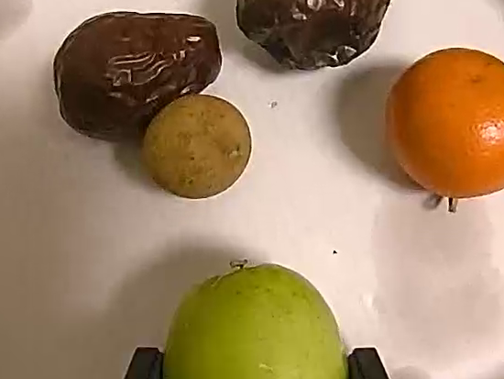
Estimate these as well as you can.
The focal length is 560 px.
If you stood beside the camera facing the same way as the lens, which side is the large orange at (462, 124) on, right or left? Right
From the camera's view, which side of the large orange at (462, 124) faces away from the round brownish fruit at (196, 147), right or left, so a sideways reach there won't hit the round brownish fruit at (196, 147)? Right
